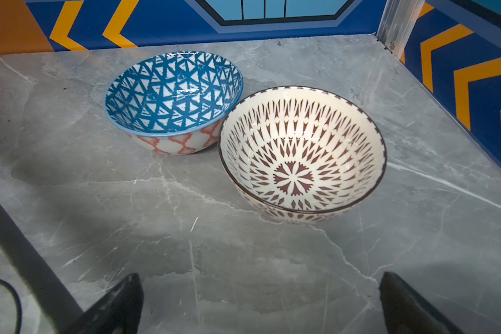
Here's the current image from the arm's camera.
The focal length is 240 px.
Along the gripper's pointing direction, the lattice bowl seen at <301, 152> lies ahead of the fingertips by thirteen centimetres.
The left-right offset of the lattice bowl seen at <301, 152> with respect to the end effector is four centimetres to the right.
